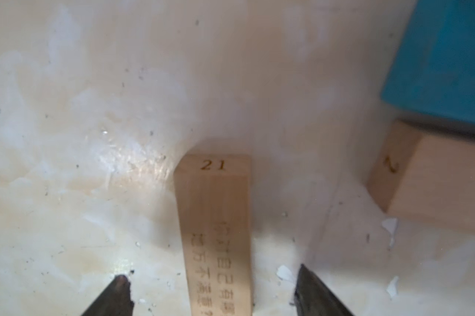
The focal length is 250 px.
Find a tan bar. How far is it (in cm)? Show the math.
Location: (219, 251)
Opposite edges: (183, 252), (250, 251)
Size in the image = sqrt((250 - 183)^2 + (252 - 251)^2) = 67 px
True size ≈ 2.5 cm
Distance from the camera = focal length * true size / size in the image = 250 * 2.5 / 67 = 9.3 cm
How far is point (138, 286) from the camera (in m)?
0.12
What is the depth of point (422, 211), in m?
0.07
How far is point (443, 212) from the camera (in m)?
0.07
